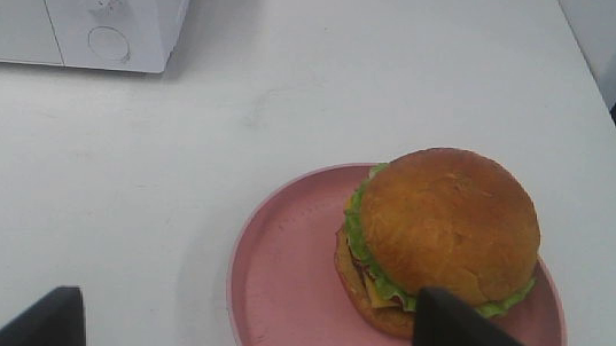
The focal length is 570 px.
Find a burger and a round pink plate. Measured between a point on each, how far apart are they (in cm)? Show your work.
Burger: pixel (446, 227), depth ~ 31.0 cm
Round pink plate: pixel (286, 304), depth ~ 38.8 cm
Difference in the image plane ~ 10.1 cm
Depth difference = 38.8 - 31.0 = 7.8 cm
Straight-line distance = sqrt(difference in the image plane**2 + depth difference**2) = sqrt(10.1**2 + 7.8**2) = 12.8 cm
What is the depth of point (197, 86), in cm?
53.6
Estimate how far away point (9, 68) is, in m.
0.55
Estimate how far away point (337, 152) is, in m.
0.48
